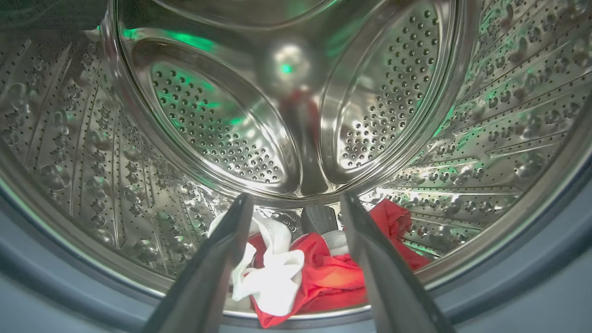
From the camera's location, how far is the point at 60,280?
0.512ft

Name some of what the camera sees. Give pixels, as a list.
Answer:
- clothes [319,278]
- steel drum [208,129]

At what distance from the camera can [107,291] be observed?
0.17 m

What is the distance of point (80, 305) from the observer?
0.16 metres

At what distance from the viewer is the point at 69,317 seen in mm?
147
